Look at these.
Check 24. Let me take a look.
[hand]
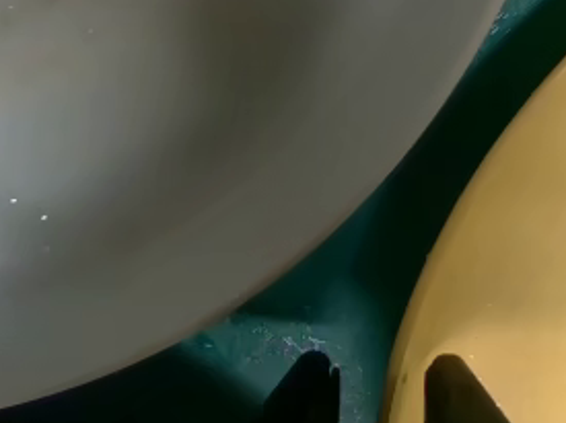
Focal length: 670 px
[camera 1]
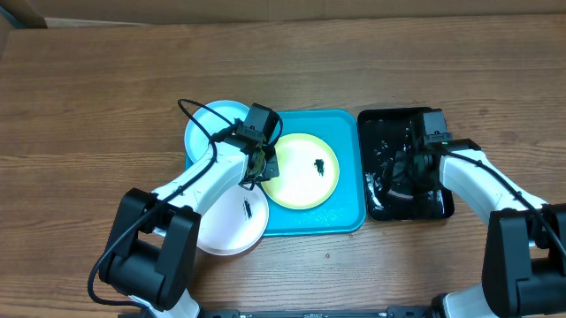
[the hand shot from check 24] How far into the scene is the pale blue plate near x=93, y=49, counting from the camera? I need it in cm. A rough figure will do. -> The pale blue plate near x=93, y=49 sits 10 centimeters from the camera.
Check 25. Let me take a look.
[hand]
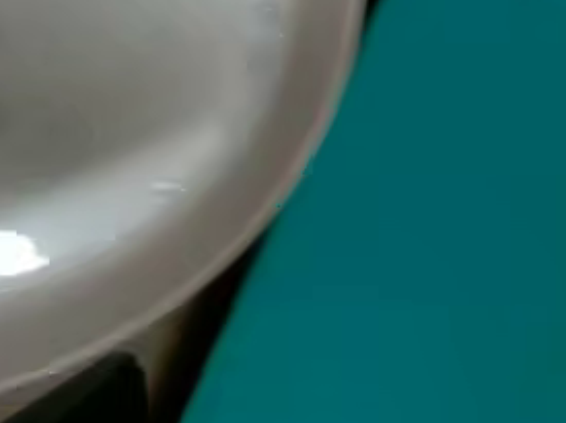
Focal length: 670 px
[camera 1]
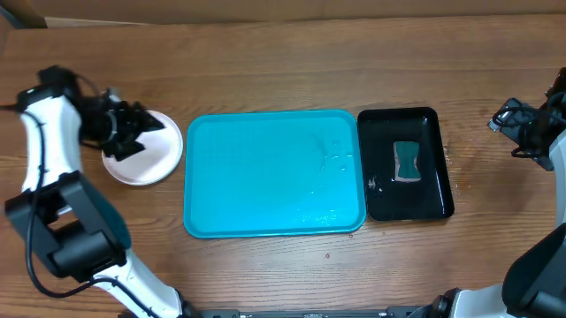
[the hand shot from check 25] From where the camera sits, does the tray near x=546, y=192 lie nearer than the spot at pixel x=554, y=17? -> no
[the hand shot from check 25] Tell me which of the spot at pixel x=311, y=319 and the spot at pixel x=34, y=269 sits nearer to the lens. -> Between the spot at pixel x=311, y=319 and the spot at pixel x=34, y=269, the one more in the foreground is the spot at pixel x=34, y=269.
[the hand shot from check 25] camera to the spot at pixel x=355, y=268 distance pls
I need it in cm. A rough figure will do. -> The spot at pixel x=355, y=268 appears at a camera distance of 23 centimeters.
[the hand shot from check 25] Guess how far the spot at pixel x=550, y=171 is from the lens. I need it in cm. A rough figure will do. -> Along the camera's viewing axis, the spot at pixel x=550, y=171 is 25 centimeters out.
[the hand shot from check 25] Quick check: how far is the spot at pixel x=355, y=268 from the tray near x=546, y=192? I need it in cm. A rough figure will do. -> The distance separating the spot at pixel x=355, y=268 and the tray near x=546, y=192 is roughly 9 centimeters.
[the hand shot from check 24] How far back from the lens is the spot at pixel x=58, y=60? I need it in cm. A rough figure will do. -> The estimated depth of the spot at pixel x=58, y=60 from the camera is 10 centimeters.
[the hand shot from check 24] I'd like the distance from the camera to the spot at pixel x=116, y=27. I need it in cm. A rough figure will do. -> From where the picture was taken, the spot at pixel x=116, y=27 is about 9 centimeters away.
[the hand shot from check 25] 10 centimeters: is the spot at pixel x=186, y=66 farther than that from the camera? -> yes
